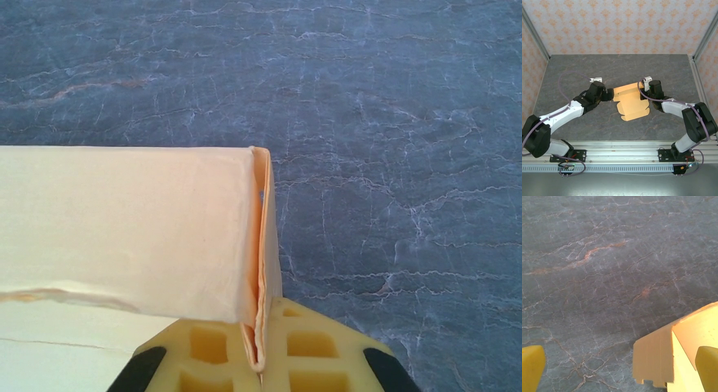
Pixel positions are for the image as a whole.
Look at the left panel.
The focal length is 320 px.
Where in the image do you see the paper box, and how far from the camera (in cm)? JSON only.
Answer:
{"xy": [123, 229], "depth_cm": 8.6}

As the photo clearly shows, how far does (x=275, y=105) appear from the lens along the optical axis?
242 mm

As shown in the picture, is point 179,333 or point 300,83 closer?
point 179,333

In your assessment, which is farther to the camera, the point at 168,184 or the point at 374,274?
the point at 374,274

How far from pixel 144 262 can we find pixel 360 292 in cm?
12.6

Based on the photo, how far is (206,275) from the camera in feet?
0.256

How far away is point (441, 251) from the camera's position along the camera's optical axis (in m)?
0.176

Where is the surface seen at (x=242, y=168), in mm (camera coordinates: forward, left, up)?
(91, 6, 7)

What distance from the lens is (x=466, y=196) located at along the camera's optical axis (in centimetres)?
19.0

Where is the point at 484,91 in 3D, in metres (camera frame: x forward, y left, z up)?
(0.227, -0.158, 0.073)

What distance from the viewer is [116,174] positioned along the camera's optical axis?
3.65 inches

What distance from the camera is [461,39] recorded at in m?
0.256

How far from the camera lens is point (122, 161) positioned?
9.5 cm

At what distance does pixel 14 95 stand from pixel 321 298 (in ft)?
1.019

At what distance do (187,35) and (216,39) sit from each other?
0.030 metres

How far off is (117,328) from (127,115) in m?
0.166

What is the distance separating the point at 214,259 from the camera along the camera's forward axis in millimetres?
80
